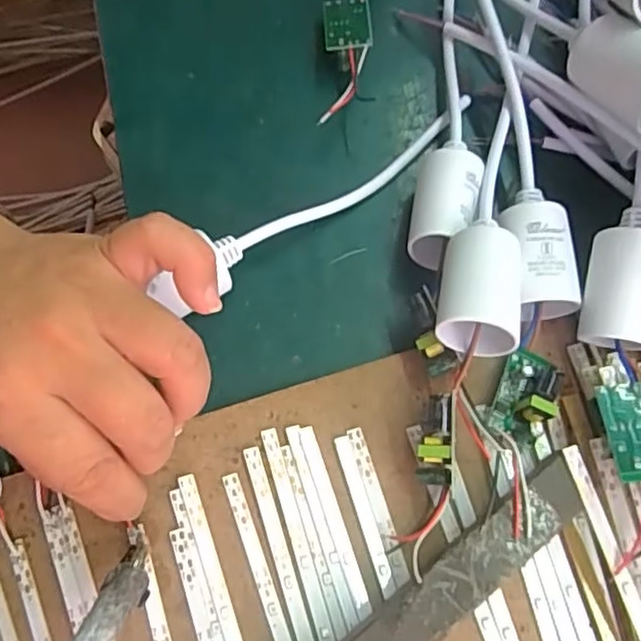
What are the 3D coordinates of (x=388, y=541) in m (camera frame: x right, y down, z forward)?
(0.025, 0.083, 0.235)

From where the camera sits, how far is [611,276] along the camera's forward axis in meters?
0.242

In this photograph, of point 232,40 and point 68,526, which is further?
point 232,40

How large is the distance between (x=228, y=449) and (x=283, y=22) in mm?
210

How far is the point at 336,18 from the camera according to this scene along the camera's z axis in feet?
1.022

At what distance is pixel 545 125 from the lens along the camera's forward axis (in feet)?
0.973

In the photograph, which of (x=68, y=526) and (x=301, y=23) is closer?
(x=68, y=526)

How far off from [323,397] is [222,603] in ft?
0.284

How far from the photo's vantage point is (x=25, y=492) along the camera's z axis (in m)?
0.237

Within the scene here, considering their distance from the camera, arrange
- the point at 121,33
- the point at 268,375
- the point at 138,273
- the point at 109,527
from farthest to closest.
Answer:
1. the point at 121,33
2. the point at 268,375
3. the point at 109,527
4. the point at 138,273

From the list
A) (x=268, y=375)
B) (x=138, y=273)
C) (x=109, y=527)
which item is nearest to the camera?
(x=138, y=273)

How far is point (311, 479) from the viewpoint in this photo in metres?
0.242

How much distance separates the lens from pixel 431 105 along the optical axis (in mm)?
303

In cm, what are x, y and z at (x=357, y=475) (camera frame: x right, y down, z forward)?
(1.4, 6.0, 24.4)

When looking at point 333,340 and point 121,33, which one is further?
point 121,33

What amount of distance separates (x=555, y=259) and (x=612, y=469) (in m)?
0.082

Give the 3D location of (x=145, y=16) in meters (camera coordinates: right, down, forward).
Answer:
(-0.085, -0.147, 0.320)

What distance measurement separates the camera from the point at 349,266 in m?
0.278

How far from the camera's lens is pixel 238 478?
24.2 cm

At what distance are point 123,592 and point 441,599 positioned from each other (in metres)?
0.107

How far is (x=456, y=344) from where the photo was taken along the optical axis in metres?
0.239

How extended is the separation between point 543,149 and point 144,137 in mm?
183

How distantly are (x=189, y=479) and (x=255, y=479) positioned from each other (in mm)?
25
